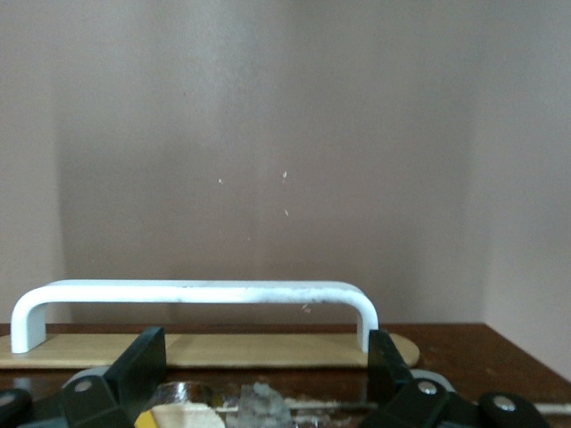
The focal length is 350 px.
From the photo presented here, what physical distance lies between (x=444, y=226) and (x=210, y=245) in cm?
20.9

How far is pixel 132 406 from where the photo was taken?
120mm

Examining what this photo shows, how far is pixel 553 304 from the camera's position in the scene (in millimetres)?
323

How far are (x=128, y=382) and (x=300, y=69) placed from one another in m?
0.251

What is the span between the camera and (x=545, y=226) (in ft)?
1.018

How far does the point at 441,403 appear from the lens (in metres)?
0.098

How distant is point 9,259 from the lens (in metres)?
0.303

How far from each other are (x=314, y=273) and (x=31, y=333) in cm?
20.6

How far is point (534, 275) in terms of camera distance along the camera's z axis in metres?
0.318

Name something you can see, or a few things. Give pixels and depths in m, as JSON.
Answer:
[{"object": "handle", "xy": [193, 292], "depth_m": 0.179}]

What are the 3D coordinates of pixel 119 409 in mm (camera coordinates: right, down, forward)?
(-43, 49, 87)

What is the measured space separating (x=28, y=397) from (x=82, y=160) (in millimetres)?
236

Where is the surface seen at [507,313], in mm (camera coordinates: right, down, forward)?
(206, 90, 323)

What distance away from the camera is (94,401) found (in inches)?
3.77

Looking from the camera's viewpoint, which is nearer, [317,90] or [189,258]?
[317,90]

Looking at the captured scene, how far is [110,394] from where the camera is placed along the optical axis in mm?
100
